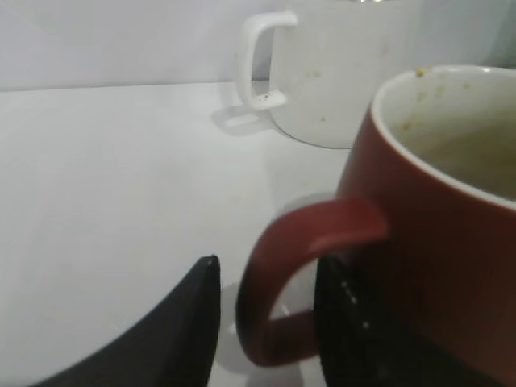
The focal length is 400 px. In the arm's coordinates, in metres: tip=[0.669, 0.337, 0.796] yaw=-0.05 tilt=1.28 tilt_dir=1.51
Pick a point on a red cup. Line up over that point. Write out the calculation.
Red cup: at (451, 267)
Going straight down, the gripper lands at: (267, 297)
Gap right in the picture ≈ 0.039 m
Gap up in the picture ≈ -0.015 m (measured parallel to the ground, though from here the point appears above the landing spot)
Picture right, in the arm's axes = (cos(yaw), sin(yaw)) = (cos(-0.05), sin(-0.05)) = (0.999, -0.050)
Picture up, in the arm's axes = (-sin(yaw), cos(yaw)) = (0.050, 0.999)
Move = gap right * picture right + gap up * picture up = 0.039 * (0.999, -0.050) + (-0.015) * (0.050, 0.999) = (0.038, -0.017) m
Target = tip + move = (0.669, 0.337) + (0.038, -0.017) = (0.707, 0.320) m
Distance to move = sqrt(0.038^2 + (-0.017)^2) = 0.042 m
Lined up before moving (within 0.02 m)? 0.042 >= 0.02, so no
